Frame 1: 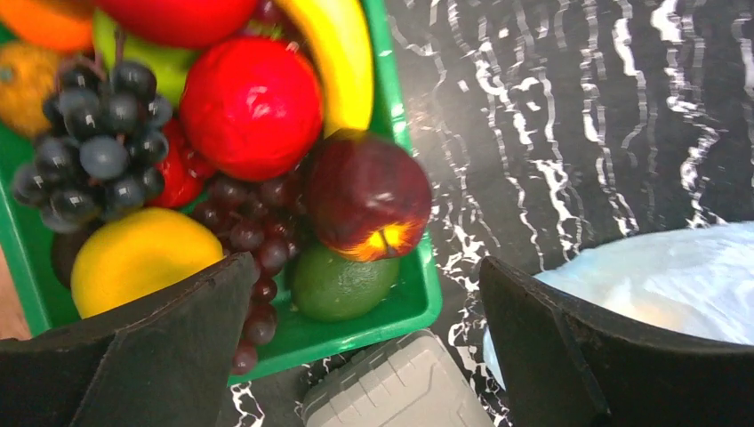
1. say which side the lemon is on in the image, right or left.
left
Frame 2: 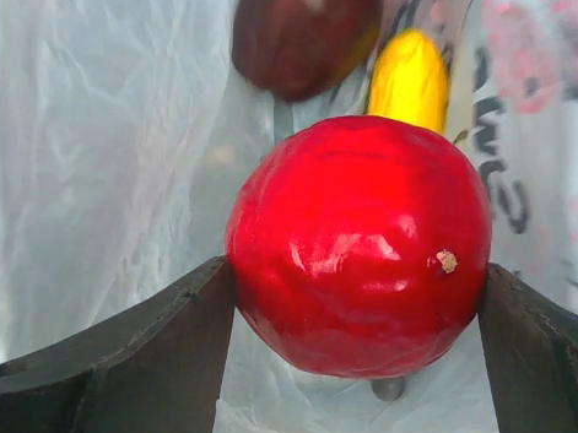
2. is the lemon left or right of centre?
right
